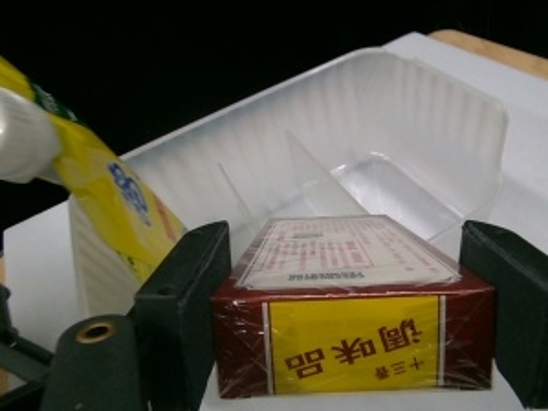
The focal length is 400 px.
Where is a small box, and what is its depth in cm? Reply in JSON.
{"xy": [350, 312], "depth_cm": 7.7}
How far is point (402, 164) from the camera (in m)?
0.327
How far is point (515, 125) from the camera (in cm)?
34.0
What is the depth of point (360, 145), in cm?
33.5
